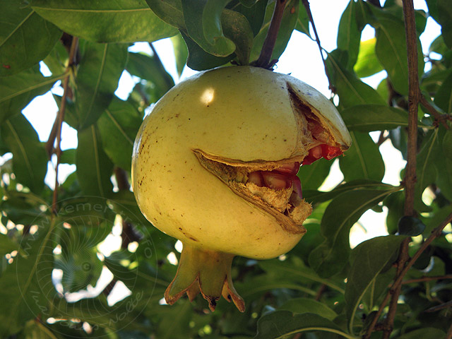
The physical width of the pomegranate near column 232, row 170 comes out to 9 centimetres.
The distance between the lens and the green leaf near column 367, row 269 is 31 centimetres.
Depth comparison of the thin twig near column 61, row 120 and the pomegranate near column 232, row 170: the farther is the thin twig.
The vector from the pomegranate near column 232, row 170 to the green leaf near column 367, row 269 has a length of 11 centimetres.
